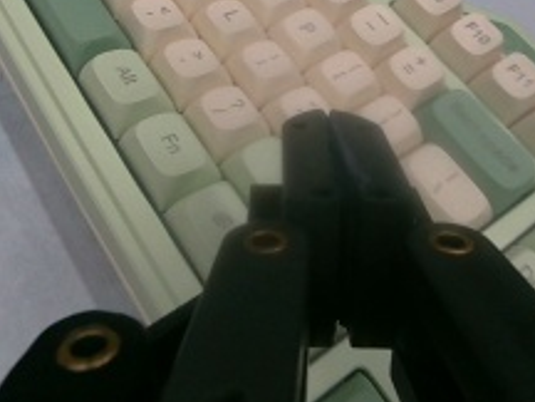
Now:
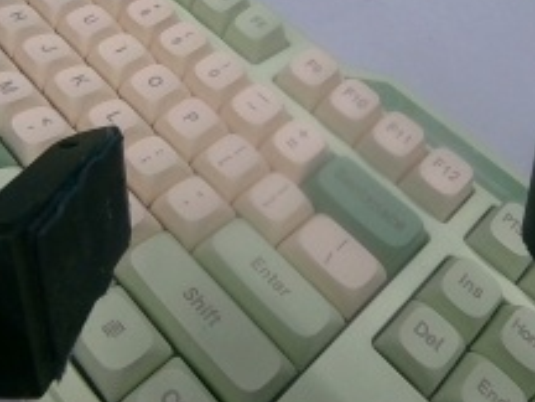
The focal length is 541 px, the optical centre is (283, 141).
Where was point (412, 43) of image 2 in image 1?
out of view
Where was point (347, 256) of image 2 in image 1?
[457, 189]
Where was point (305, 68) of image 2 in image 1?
out of view
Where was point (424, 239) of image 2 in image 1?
[533, 186]
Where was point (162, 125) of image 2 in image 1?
[277, 31]
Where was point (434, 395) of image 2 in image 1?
hidden
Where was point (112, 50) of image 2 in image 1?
out of view
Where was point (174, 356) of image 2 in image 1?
hidden
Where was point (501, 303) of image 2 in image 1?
out of view
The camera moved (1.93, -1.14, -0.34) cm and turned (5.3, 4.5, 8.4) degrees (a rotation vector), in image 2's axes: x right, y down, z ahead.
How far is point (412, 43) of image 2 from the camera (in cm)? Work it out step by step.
In image 1: out of view, so can't triangulate
Depth by eye ≈ 27.9 cm
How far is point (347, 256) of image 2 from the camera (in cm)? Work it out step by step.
In image 1: (457, 189)
Lens distortion: small
Corrected for the turn = (457, 189) rotated by (-5.3, -4.5, -8.4) degrees = (421, 215)
Disparity in x = 421 - 347 = 74 px
Pixels from centre = 421 - 283 = 138 px
Depth = (focal length × move right - pixels from centre × move ahead) / disparity = (541 × 1.93 - 138 × (-0.34)) / 74 = (1044.13 - (-46.92)) / 74 = 1091.05 / 74 = 14.7 cm
